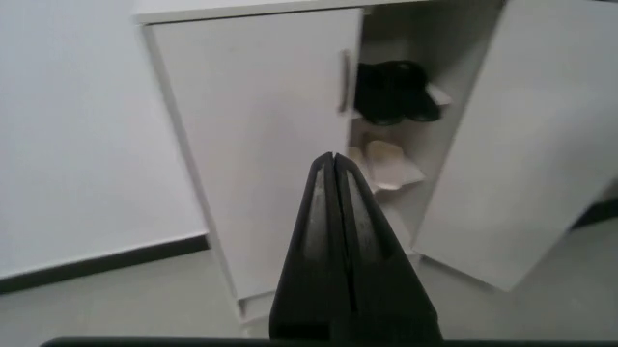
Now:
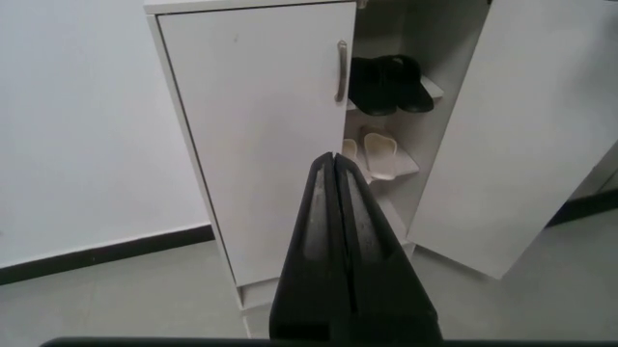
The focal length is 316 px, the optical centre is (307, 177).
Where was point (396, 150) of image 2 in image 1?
[401, 158]
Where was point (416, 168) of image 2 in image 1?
[423, 176]
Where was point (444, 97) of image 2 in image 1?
[452, 104]
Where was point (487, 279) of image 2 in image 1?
[494, 289]
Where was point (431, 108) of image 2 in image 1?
[438, 117]
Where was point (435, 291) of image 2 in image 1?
[442, 302]
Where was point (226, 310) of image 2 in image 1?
[226, 323]
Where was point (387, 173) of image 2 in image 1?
[392, 182]
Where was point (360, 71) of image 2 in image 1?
[365, 79]
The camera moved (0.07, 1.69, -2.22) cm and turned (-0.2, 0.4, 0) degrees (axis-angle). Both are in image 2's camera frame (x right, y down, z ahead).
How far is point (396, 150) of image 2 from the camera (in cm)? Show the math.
In image 1: (401, 158)
Lens distortion: small
With the camera's turn undone = (401, 158) rotated by (0.2, -0.4, 0) degrees = (399, 157)
Shift in y = 157 - 150 = 7 px, too small to triangulate
Depth by eye ≈ 74.5 cm
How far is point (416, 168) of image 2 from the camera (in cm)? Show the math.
In image 1: (423, 176)
Lens distortion: small
With the camera's turn undone = (423, 176) rotated by (0.2, -0.4, 0) degrees = (421, 175)
Shift in y = 175 - 168 = 7 px, too small to triangulate
Depth by eye ≈ 69.9 cm
